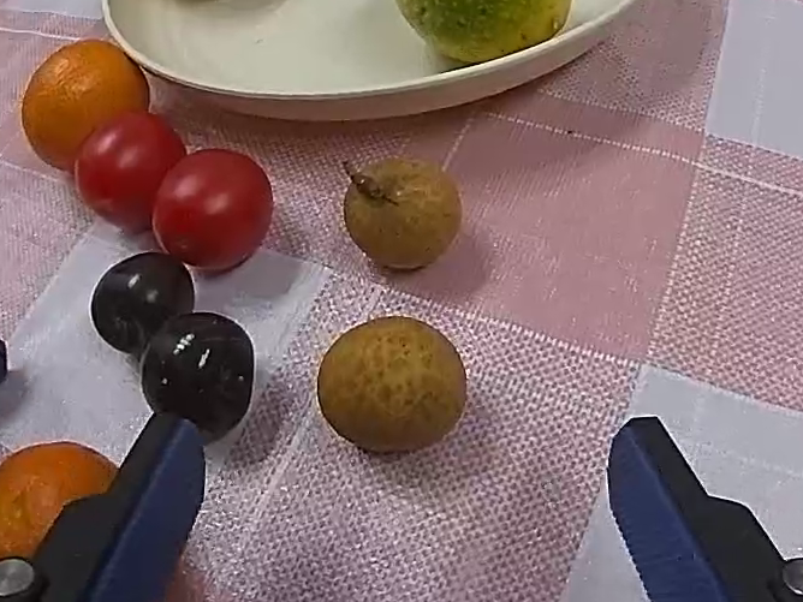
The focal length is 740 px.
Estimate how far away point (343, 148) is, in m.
0.202
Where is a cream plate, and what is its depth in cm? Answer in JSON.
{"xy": [311, 37], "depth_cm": 22.6}
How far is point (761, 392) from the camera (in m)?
0.144
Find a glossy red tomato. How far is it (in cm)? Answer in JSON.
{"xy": [212, 201], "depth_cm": 16.5}
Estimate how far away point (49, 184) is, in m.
0.211
